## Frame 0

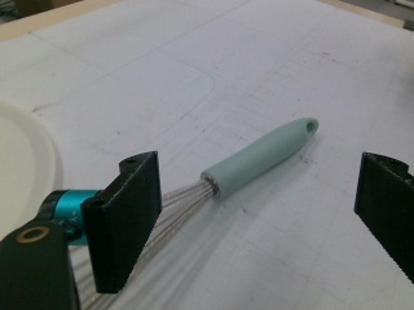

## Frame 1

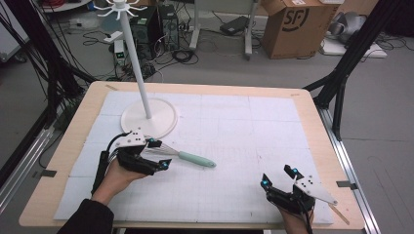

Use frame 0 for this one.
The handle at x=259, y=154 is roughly 2.3 centimeters across.
